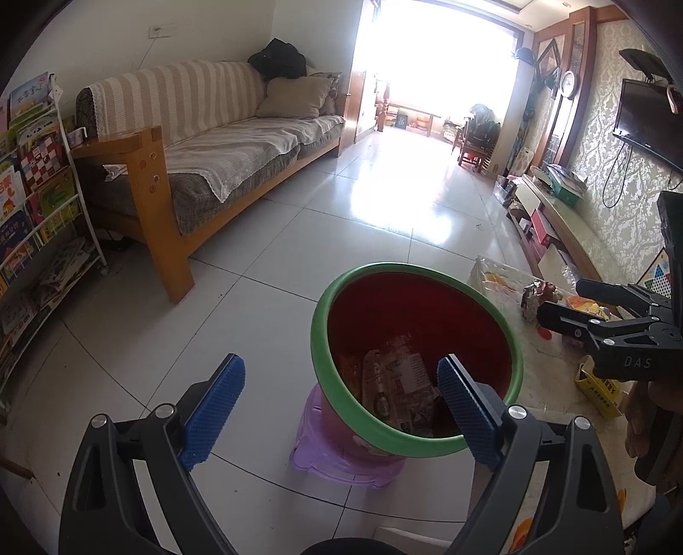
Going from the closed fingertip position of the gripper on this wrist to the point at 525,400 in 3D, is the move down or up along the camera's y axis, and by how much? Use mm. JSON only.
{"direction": "down", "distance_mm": 106}

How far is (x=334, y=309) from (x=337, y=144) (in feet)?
6.901

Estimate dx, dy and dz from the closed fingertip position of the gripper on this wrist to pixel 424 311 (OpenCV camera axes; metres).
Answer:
(0.121, 0.000, 0.243)

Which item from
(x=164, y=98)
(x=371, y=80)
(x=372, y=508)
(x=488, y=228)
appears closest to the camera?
(x=372, y=508)

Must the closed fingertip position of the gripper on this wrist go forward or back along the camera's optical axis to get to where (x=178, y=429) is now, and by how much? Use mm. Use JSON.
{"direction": "back", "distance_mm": 69}

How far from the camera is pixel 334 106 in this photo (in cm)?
174.1

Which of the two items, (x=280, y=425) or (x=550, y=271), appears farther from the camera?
(x=550, y=271)

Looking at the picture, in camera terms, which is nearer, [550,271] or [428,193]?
[550,271]

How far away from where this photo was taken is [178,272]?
2.501 feet

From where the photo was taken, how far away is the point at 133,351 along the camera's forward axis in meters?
0.633

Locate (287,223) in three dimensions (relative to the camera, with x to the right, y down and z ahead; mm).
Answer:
(-264, -308, 1228)

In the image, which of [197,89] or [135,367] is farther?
[197,89]

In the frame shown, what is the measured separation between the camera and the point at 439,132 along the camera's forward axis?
3889 millimetres

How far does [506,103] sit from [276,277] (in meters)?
3.178

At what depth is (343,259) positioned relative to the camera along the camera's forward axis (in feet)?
3.577

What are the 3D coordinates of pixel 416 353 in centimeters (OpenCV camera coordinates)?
(10.8, 9.5, 36.0)

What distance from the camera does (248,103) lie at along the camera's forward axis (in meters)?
1.399

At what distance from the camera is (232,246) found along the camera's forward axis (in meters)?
1.057

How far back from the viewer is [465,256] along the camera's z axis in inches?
50.04

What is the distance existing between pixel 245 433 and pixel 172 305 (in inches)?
20.55

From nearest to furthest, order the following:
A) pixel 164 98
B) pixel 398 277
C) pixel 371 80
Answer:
pixel 398 277 < pixel 164 98 < pixel 371 80

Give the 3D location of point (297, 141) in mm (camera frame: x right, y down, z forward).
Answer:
(-232, -762, 1207)

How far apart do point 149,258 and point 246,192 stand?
0.535 m

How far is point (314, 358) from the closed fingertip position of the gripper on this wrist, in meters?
0.108

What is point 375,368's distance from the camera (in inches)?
14.21

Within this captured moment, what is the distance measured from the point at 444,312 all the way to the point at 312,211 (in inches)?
44.24

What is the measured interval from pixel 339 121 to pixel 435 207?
974 mm
